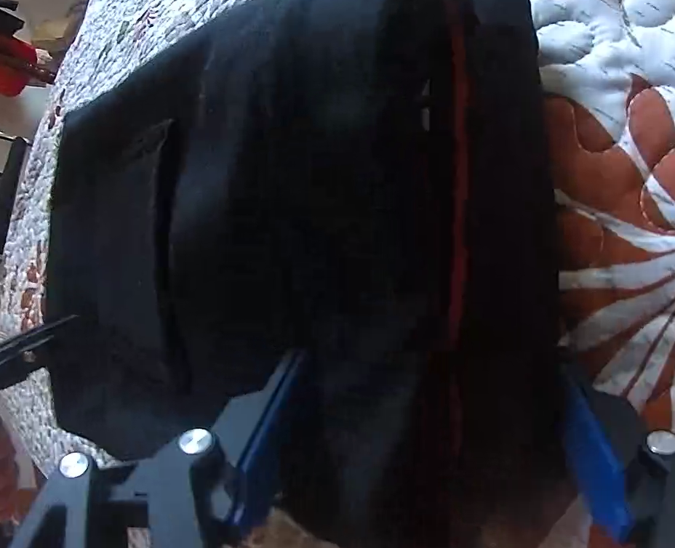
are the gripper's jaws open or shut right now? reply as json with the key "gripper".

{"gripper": "open"}

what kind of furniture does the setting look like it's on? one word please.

bed

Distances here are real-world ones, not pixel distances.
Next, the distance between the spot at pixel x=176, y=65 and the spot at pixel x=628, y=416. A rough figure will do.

About 18 cm

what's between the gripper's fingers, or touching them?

there's dark fabric with a red stripe between the open fingers, but it doesn't look gripped yet.

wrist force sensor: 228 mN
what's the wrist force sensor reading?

the wrist force sensor reads 228 mN.

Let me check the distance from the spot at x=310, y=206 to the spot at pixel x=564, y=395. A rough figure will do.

About 8 cm

